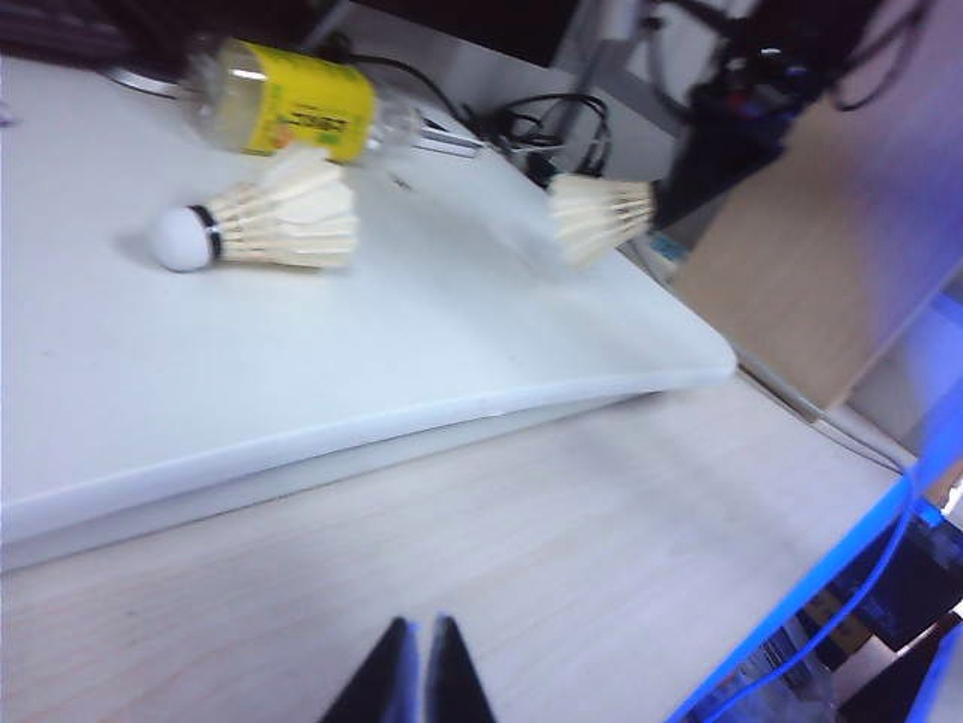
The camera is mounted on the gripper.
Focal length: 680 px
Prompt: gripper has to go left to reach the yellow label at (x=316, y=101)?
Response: Yes.

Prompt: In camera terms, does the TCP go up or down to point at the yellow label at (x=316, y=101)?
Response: Up from the camera's view.

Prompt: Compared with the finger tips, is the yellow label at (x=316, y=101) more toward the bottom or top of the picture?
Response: The yellow label at (x=316, y=101) is nearer the top of the picture than the finger tips.

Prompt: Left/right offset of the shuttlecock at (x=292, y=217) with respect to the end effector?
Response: Estimate: 8.6 cm to the left.

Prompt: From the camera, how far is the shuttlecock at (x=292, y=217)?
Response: About 31.6 cm from the camera.

